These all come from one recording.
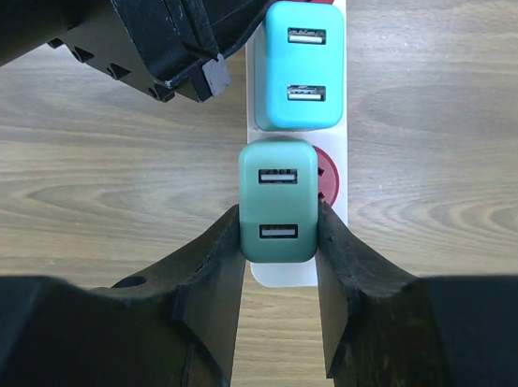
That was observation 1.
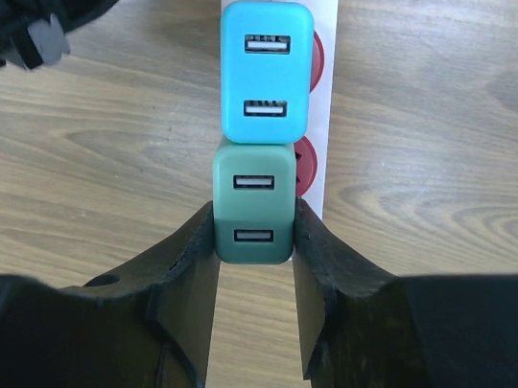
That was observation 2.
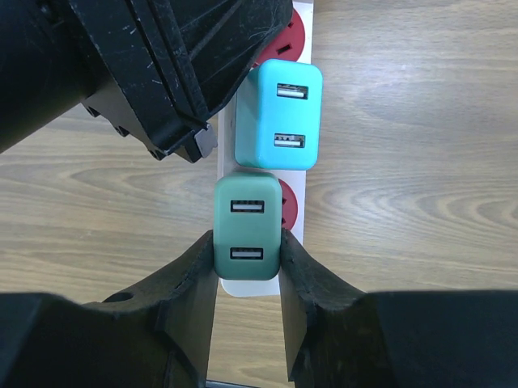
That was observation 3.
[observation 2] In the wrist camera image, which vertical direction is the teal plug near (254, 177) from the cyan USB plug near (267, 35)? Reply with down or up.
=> down
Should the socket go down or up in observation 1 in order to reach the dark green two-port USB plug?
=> up
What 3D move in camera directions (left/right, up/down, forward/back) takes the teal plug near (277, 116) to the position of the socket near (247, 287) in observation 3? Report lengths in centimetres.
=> left 1.4 centimetres; down 8.0 centimetres; forward 5.4 centimetres
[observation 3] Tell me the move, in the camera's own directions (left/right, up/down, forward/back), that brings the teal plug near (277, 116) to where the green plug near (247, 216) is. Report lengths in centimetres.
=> left 1.2 centimetres; down 3.8 centimetres; forward 0.6 centimetres
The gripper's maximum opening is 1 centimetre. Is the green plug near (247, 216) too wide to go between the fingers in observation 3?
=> yep
